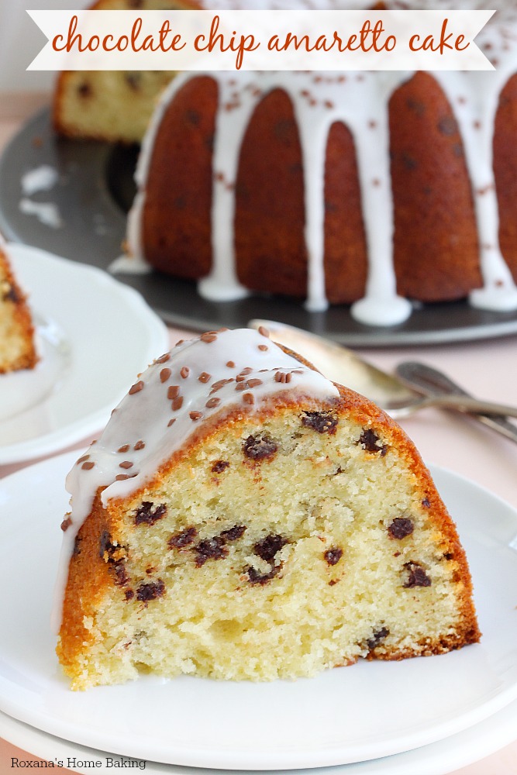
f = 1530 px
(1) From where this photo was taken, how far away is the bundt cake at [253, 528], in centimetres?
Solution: 33.2 centimetres
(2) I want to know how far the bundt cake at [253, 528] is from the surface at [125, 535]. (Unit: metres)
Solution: 0.028 metres
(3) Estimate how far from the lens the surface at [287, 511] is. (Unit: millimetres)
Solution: 332 millimetres
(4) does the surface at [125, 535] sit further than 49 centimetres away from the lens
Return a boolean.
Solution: False
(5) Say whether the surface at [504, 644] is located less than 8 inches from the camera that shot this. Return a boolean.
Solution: False
